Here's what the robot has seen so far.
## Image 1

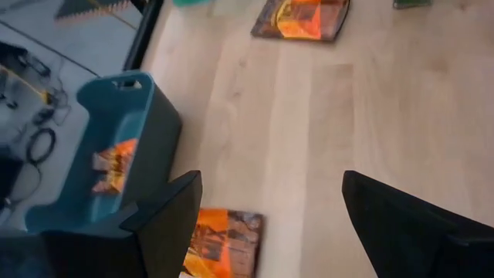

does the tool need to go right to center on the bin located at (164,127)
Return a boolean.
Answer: False
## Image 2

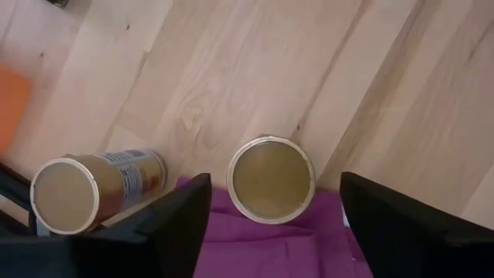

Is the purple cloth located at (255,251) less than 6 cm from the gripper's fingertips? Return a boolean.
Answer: False
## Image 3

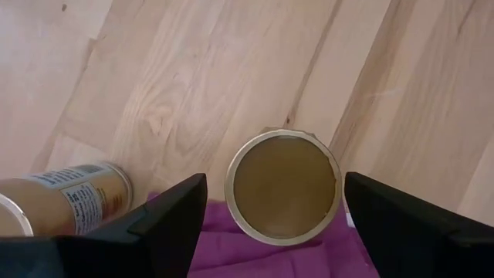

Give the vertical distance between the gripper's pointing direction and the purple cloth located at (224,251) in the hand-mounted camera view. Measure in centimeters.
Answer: 10.3 down
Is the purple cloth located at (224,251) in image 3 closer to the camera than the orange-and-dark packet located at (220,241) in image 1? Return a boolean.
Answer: True
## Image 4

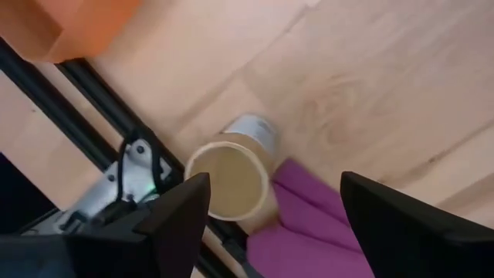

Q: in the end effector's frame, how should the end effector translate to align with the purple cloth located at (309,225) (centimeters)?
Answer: 5.4 right; 12.0 down
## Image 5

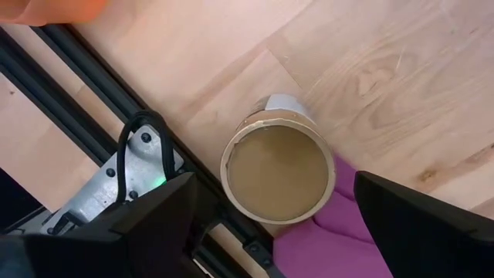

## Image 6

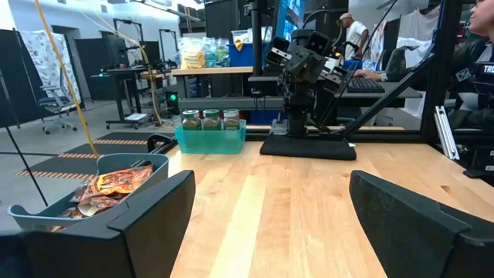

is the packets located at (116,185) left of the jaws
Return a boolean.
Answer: True
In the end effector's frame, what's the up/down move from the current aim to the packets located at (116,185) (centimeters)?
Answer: 15.1 down
